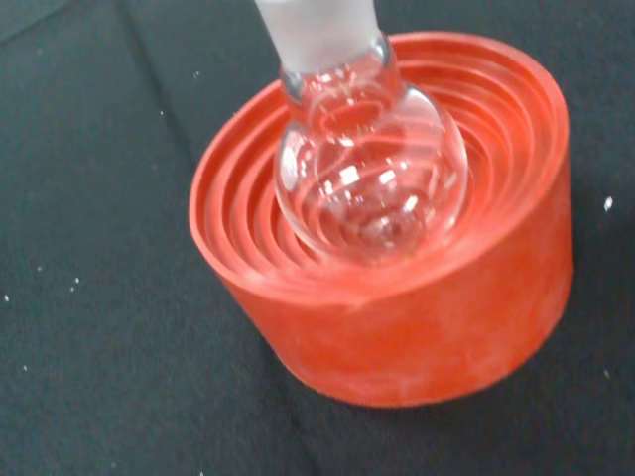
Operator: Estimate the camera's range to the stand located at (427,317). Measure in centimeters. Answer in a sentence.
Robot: The distance between the camera and the stand located at (427,317) comes out to 12.7 cm.
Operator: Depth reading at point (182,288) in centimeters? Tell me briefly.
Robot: The distance between the lens and point (182,288) is 21.1 cm.
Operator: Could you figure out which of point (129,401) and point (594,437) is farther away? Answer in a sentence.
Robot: Between point (594,437) and point (129,401), the one that lies farther from the camera is point (129,401).
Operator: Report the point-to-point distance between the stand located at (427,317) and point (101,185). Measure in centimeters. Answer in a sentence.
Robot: In the real scene, the stand located at (427,317) and point (101,185) are separated by 18.4 cm, point to point.
